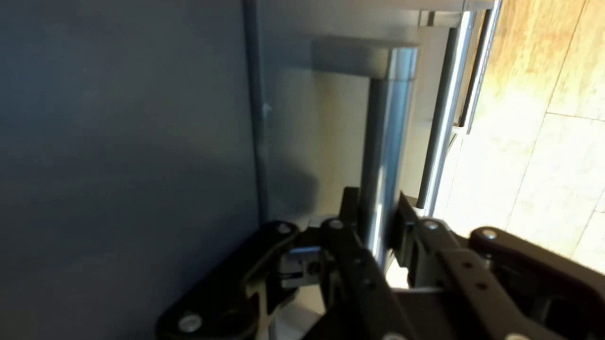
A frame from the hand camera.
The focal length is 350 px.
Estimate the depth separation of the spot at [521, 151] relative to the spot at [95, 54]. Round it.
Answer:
26 inches.
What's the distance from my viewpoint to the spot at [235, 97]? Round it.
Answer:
4 inches.
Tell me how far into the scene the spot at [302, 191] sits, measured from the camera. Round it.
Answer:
6 inches.
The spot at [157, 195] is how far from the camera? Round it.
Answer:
3 inches.
